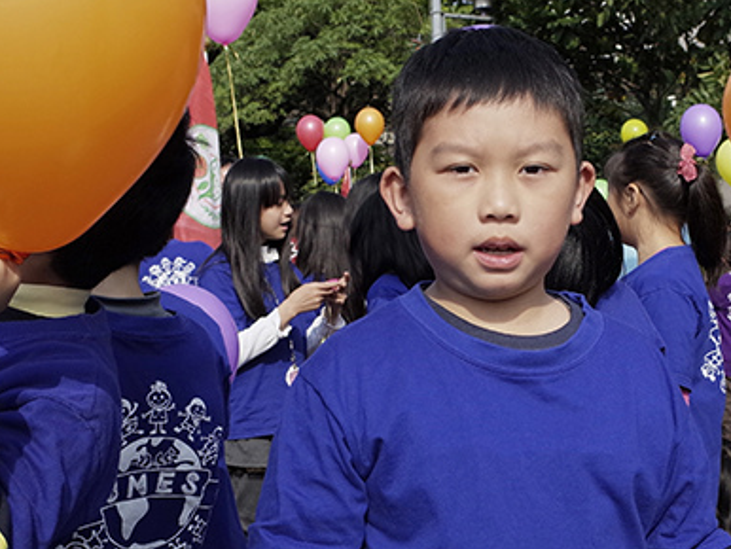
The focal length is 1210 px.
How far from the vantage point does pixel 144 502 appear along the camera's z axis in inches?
88.1

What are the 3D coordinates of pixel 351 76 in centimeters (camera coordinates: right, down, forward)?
(-29, -444, 2741)

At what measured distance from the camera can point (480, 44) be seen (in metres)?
1.85

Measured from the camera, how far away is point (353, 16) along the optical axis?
28.7 meters

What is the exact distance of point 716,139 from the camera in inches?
414

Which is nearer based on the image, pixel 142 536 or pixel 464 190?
pixel 464 190

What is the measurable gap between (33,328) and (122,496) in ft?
1.96

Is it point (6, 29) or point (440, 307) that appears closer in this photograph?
point (6, 29)

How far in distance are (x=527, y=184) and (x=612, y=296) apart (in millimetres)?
1428

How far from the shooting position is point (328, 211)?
19.8ft

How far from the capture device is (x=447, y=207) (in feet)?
5.80

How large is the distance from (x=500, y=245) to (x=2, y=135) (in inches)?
27.6

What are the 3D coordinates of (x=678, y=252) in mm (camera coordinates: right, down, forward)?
(1040, -73, 3932)

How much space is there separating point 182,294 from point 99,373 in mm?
1495

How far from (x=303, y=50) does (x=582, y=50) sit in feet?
33.7

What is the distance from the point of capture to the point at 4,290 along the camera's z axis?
148 cm

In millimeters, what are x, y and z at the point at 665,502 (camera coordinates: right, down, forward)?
(454, 346, 1784)

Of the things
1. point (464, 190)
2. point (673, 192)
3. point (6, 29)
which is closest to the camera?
point (6, 29)

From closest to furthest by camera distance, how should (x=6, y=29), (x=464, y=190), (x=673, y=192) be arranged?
(x=6, y=29)
(x=464, y=190)
(x=673, y=192)

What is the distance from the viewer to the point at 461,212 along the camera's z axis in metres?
1.75

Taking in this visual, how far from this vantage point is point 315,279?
236 inches

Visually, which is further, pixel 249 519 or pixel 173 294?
pixel 249 519

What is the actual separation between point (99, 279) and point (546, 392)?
0.71m
